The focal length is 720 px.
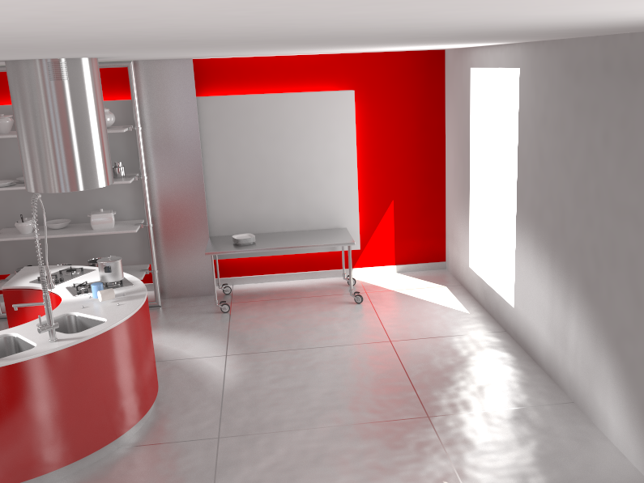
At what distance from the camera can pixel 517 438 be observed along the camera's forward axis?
15.7 feet

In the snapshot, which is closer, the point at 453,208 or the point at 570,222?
the point at 570,222

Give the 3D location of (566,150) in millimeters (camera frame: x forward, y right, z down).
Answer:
(5090, 1751, -650)

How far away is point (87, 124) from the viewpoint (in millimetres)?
5413

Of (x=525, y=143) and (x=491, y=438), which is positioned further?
(x=525, y=143)

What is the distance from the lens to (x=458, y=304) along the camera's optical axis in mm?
7487

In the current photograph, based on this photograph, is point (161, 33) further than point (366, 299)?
No

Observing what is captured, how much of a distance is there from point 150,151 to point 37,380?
3.85m

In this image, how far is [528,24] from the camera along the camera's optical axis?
2.56 metres

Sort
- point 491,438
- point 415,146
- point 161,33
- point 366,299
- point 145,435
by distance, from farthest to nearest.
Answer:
point 415,146 > point 366,299 > point 145,435 > point 491,438 > point 161,33

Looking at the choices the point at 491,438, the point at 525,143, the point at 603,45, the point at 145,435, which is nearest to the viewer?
the point at 603,45

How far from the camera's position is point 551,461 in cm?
447

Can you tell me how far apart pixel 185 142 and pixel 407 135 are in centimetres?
254

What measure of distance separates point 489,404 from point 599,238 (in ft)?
4.90

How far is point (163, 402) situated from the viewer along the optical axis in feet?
18.4

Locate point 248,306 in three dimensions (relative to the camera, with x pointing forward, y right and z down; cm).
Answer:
(780, -79, 70)

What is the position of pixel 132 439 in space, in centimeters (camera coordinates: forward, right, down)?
(507, -133, 140)

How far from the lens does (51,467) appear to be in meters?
4.54

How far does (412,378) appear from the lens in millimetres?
5789

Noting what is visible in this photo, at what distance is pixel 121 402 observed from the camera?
4.92m

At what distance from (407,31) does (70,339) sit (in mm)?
2984

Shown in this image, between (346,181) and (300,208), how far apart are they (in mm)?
596

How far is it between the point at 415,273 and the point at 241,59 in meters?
3.20
